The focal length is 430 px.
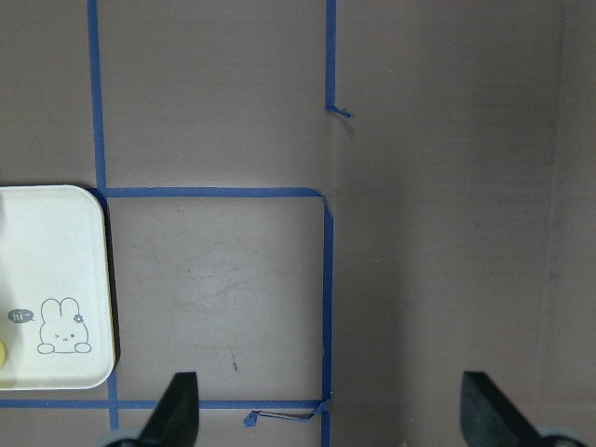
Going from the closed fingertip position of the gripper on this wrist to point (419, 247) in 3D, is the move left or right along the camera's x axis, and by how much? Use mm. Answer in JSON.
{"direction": "right", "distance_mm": 115}

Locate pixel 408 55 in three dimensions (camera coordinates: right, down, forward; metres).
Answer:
(0.108, -0.170, 0.437)

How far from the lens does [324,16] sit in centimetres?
43.1

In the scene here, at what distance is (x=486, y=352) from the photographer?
0.481m

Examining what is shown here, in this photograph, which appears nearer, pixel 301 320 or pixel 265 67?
pixel 265 67

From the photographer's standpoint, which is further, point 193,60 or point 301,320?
point 301,320

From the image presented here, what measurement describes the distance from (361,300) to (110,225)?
28.1 centimetres

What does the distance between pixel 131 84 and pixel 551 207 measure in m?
0.458

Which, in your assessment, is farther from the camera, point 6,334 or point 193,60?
point 6,334

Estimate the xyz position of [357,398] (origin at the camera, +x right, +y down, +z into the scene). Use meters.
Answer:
(0.062, 0.198, 0.487)

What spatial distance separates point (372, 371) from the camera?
48.2 centimetres

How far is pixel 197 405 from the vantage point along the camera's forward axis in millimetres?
147

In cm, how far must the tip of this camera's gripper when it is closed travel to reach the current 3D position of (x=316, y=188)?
30.8

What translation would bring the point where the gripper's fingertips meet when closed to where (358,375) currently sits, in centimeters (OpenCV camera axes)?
(5.1, 11.3, 32.2)

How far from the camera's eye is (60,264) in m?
0.462

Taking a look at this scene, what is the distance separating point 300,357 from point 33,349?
11.60 inches

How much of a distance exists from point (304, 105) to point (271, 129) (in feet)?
0.139

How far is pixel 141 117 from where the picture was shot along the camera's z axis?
1.450 ft

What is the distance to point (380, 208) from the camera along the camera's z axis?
458 mm

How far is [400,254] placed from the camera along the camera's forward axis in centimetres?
46.5

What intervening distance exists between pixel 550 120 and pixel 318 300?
309 millimetres

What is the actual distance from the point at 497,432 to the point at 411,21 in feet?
1.349

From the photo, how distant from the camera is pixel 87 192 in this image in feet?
1.473

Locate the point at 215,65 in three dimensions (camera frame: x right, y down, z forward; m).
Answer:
(-0.087, -0.159, 0.436)

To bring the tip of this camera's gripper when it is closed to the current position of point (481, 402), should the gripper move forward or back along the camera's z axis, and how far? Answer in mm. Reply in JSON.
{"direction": "back", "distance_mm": 31}
